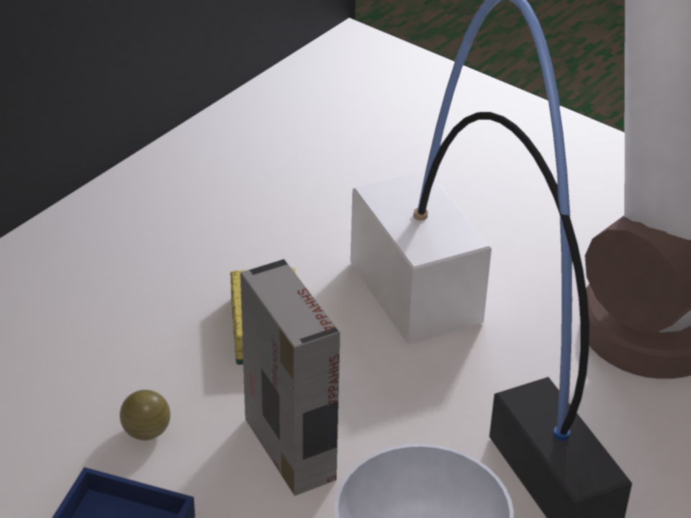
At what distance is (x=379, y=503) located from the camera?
117.1 centimetres

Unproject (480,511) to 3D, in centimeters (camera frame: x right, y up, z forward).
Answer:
(10.7, -20.0, 115.9)

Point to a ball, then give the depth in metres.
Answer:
(145,414), 1.210 metres

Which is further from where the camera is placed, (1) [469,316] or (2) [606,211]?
(2) [606,211]

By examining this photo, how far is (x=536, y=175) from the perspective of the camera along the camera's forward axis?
5.063ft

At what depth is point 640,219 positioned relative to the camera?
4.095 feet

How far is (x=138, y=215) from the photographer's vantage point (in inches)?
58.12

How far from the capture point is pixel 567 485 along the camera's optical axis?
1.134m

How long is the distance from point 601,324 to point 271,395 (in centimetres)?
32.5

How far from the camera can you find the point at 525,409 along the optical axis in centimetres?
119.7

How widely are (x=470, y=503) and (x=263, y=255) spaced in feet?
1.234

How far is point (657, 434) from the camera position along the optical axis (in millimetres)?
1255

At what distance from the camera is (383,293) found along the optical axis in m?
1.359

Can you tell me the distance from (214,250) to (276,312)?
33.2 centimetres

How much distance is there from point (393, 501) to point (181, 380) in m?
0.236

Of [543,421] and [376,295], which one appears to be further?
[376,295]

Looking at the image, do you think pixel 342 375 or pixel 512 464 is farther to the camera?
pixel 342 375

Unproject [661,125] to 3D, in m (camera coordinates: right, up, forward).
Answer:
(0.256, 0.108, 1.187)
